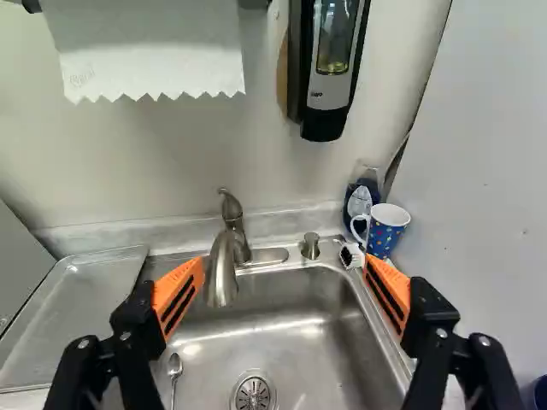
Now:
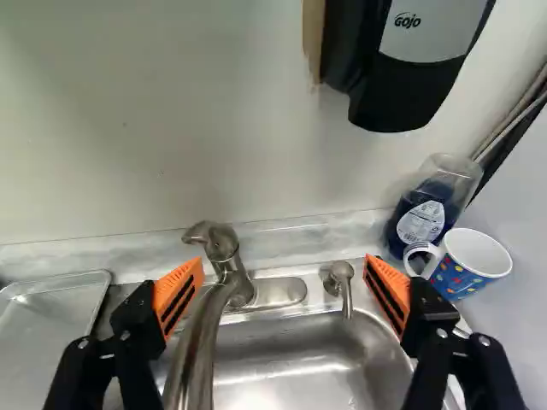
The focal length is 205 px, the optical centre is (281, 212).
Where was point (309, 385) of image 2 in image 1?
[294, 336]
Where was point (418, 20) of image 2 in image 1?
[321, 93]
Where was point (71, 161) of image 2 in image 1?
[140, 162]
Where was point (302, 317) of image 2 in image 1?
[284, 271]
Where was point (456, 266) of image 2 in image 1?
[376, 222]
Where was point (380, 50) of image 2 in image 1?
[307, 105]
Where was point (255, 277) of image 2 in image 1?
[251, 247]
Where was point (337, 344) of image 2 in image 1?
[313, 301]
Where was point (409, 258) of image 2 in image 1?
[356, 228]
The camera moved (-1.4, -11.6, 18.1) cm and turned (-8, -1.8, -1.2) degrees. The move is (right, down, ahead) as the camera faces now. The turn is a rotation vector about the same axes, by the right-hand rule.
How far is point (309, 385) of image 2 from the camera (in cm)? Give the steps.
In image 1: (294, 336)
Lens distortion: small
Corrected for the turn = (294, 336) rotated by (8, 1.8, 1.2) degrees = (297, 300)
Disparity in y = 300 - 385 = -85 px
Pixels from centre = 300 - 212 = 88 px
Depth = (focal length * move down - pixels from centre * move ahead) / disparity = (205 * (-11.6) - 88 * 18.1) / (-85) = (-2378 - 1592.8) / (-85) = -3970.8 / (-85) = 46.7 cm
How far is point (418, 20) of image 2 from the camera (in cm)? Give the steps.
In image 1: (321, 93)
Lens distortion: too large to triangulate
Depth ~ 14.5 cm
